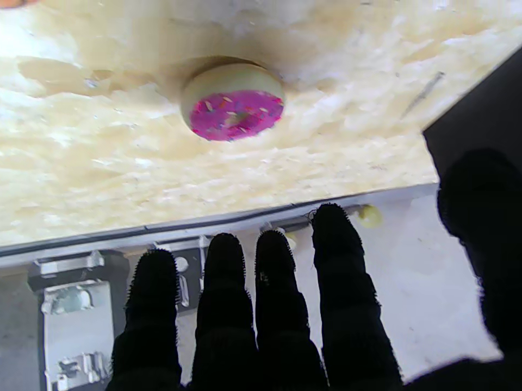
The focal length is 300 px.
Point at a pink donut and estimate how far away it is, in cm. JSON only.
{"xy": [234, 114], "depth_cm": 16.8}
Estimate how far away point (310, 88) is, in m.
0.20
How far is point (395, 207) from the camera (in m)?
0.53
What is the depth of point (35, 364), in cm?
34.5
